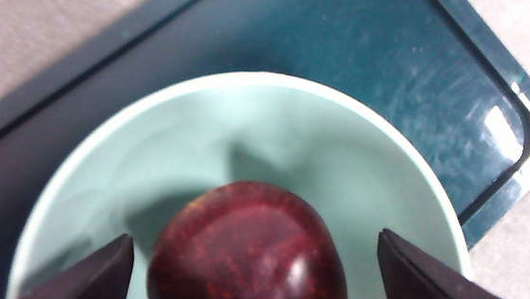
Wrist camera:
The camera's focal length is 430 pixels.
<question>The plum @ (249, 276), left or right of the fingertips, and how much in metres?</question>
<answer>left: 0.003 meters</answer>
